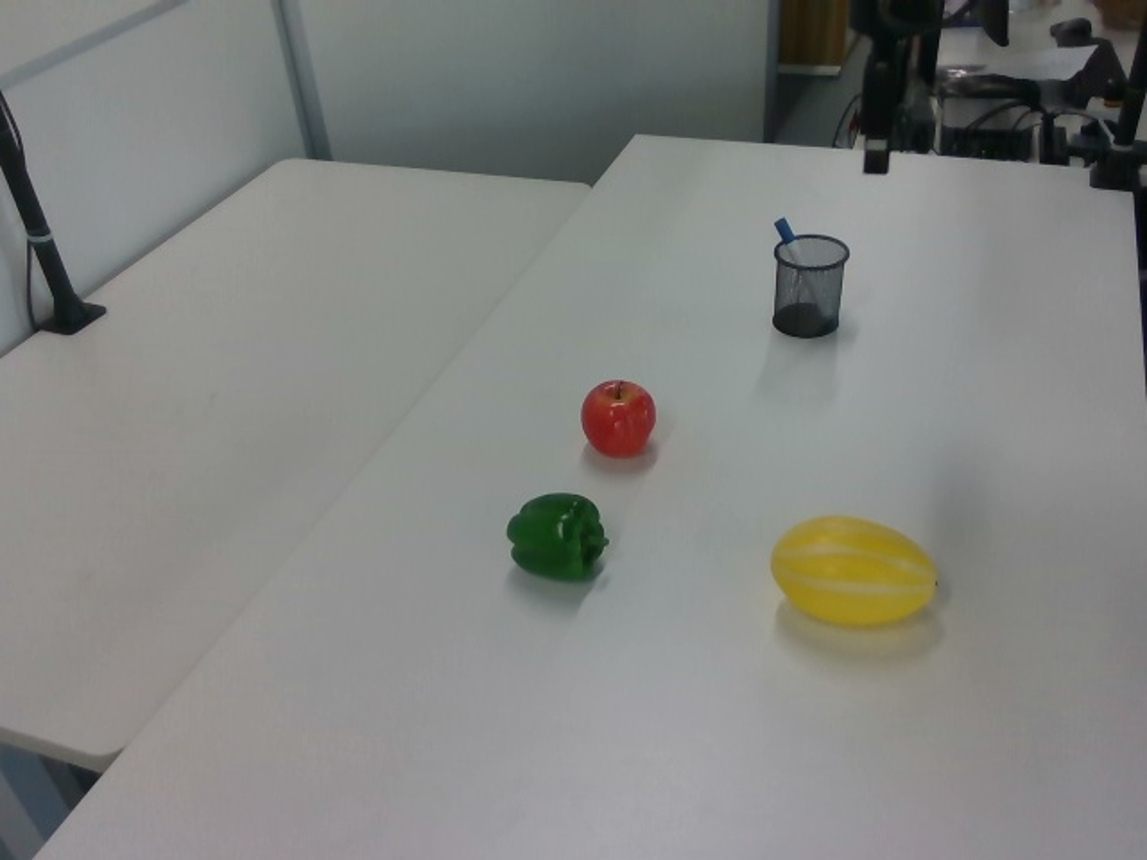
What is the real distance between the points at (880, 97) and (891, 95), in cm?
0.9
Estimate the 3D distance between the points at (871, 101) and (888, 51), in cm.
4.5
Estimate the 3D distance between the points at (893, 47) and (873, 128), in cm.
6.6
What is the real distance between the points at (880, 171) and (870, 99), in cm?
7.3
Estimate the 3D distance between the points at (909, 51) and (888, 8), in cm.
6.9
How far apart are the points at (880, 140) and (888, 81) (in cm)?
5.8
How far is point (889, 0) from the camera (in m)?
0.880
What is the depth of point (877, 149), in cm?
93.9
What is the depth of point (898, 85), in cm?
93.4
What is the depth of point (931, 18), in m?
0.893
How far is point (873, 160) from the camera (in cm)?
94.8
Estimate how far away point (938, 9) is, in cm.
89.5
